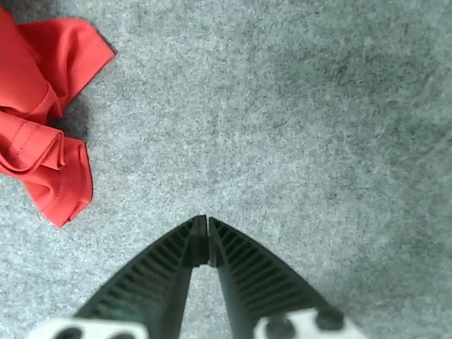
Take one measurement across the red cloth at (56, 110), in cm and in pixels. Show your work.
Actual size ≈ 13.7 cm
Edge pixels: (56, 20), (56, 226)
Size in pixels = 226 − 20 = 206 px
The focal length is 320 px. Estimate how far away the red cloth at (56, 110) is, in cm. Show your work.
Distance from the camera = focal length × actual size / size in pixels = 320 × 13.7 / 206 = 21.3 cm
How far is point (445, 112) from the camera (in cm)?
21.2
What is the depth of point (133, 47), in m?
0.211
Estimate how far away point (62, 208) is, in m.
0.221
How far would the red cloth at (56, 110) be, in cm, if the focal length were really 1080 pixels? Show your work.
Distance from the camera = focal length × actual size / size in pixels = 1080 × 13.7 / 206 = 71.8 cm
